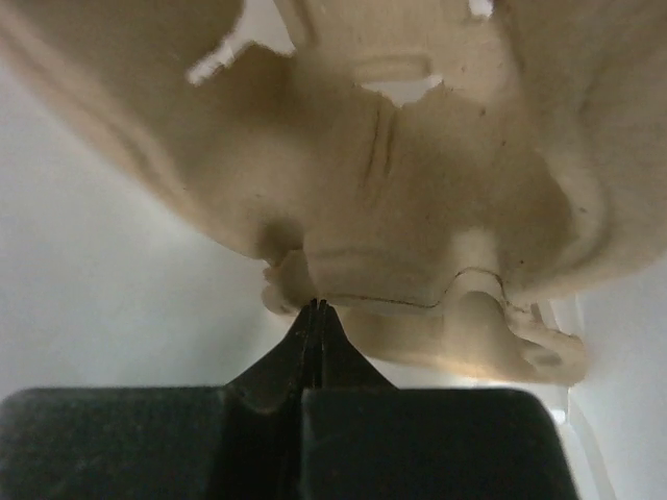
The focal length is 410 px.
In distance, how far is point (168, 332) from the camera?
0.896ft

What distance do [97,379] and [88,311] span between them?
6.6 cm

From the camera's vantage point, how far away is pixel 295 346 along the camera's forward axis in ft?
0.318

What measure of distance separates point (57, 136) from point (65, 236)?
62 mm

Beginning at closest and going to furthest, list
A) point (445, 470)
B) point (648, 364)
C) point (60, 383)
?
point (445, 470)
point (648, 364)
point (60, 383)

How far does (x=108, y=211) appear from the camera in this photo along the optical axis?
0.725ft

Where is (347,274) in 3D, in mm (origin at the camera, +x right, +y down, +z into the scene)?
(4, 8, 149)

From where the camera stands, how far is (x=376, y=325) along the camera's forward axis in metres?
0.154

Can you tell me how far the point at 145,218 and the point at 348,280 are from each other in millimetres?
134

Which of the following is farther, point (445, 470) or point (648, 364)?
point (648, 364)

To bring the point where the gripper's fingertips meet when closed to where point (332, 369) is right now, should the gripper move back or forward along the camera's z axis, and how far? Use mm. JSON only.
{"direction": "back", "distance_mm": 66}

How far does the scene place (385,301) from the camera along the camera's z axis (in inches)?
5.93

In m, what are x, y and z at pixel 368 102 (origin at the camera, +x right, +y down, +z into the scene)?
(0.012, -0.055, 0.150)

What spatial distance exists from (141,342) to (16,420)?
0.895ft

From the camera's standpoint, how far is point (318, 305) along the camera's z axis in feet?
0.439

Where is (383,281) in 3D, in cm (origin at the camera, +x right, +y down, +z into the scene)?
(1.7, 1.1, 14.9)

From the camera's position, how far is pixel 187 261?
239 millimetres

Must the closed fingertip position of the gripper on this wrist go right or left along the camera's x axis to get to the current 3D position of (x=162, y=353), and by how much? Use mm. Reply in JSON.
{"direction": "left", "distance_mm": 115}

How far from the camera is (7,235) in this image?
23.0 cm

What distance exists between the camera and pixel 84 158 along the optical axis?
203 mm

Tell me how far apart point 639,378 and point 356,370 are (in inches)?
10.61

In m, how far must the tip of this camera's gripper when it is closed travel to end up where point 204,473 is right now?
0.118

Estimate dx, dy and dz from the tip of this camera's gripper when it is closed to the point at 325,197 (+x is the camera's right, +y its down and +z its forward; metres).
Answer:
(0.002, -0.040, 0.004)

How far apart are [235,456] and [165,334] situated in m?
0.261

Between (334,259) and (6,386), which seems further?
(6,386)

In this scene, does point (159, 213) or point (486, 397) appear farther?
point (159, 213)

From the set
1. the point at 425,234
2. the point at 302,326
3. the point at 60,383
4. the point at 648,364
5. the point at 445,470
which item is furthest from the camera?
the point at 60,383
